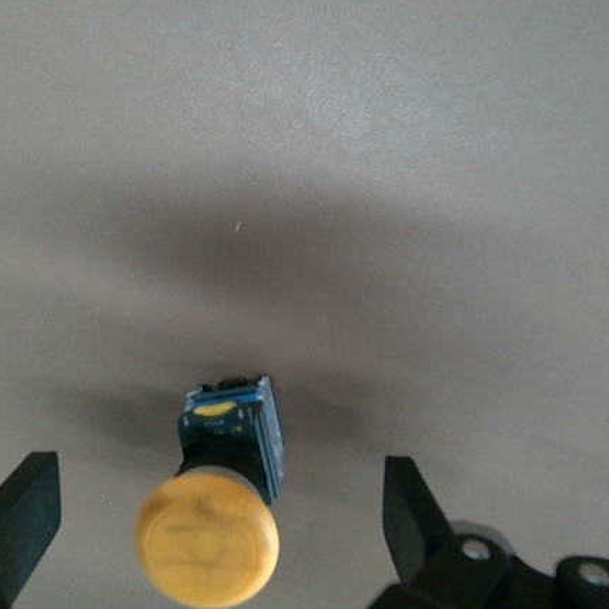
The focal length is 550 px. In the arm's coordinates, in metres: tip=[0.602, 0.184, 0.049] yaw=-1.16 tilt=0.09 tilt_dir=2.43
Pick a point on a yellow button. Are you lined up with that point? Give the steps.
Yellow button: pixel (206, 542)
Where the gripper would land: (226, 469)
Offset right in the image ≈ -0.001 m
Offset up in the image ≈ -0.006 m
Image right, in the arm's axes = (cos(yaw), sin(yaw)) = (cos(-1.16), sin(-1.16)) = (0.399, -0.917)
Image up, in the arm's axes = (-sin(yaw), cos(yaw)) = (0.917, 0.399)
Move = offset right · image right + offset up · image up = -0.001 · (0.399, -0.917) + (-0.006) · (0.917, 0.399) = (-0.006, -0.001) m
Target = tip + move = (0.602, 0.184) + (-0.006, -0.001) = (0.596, 0.183) m
Distance to move = √((-0.006)² + (-0.001)²) = 0.006 m
Lined up (within 0.02 m)? 0.006 < 0.02, so yes
